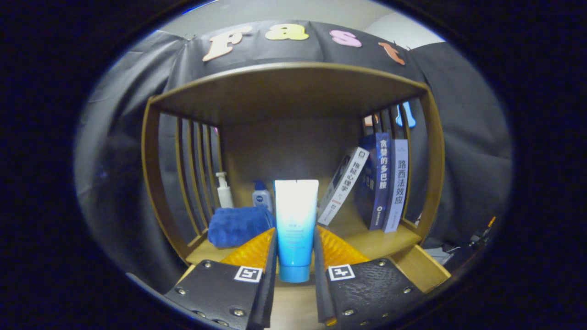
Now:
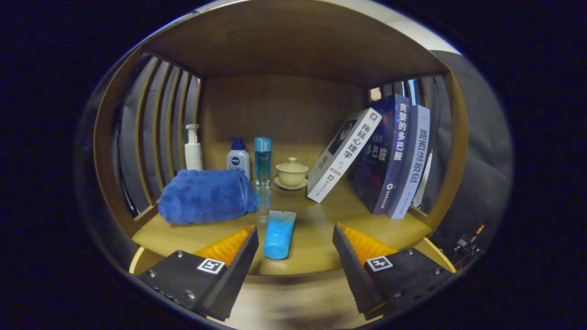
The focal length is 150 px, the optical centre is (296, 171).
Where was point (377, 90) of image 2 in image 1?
[369, 117]
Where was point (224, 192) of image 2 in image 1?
[256, 224]
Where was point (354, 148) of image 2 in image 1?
[348, 183]
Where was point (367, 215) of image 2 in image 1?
[365, 231]
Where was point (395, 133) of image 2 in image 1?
[378, 167]
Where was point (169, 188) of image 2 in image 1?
[214, 223]
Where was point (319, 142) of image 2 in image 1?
[327, 174]
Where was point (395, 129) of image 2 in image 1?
[378, 165]
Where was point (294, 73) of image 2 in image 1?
[295, 117]
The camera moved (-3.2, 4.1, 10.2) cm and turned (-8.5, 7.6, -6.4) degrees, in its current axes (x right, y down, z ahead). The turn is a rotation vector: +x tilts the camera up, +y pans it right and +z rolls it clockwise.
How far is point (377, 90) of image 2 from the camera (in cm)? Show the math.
In image 1: (369, 117)
Lens distortion: too large to triangulate
Estimated depth ≈ 38.5 cm
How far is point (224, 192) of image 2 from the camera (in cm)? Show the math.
In image 1: (256, 224)
Lens distortion: too large to triangulate
Estimated depth ≈ 21.5 cm
